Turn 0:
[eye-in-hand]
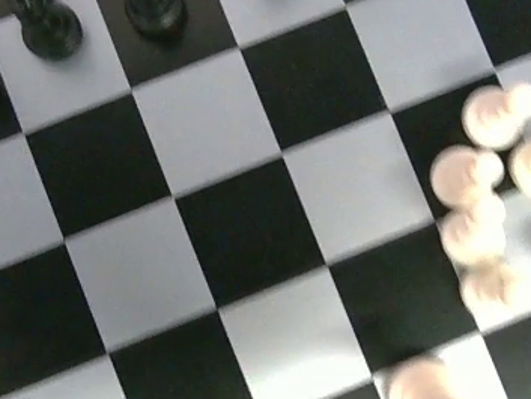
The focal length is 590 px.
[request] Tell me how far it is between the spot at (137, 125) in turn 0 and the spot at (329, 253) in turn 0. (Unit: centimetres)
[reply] 6.2
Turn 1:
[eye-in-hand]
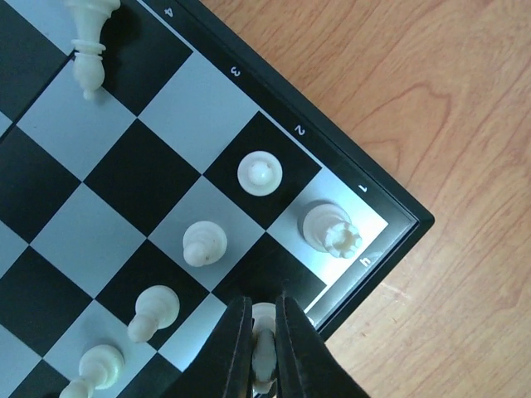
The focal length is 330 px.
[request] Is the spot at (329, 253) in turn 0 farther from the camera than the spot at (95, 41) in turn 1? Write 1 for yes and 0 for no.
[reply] 1
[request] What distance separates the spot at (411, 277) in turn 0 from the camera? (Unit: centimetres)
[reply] 15.6
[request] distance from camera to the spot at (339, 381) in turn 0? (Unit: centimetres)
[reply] 15.3
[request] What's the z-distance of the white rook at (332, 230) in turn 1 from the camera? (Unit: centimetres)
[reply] 9.6
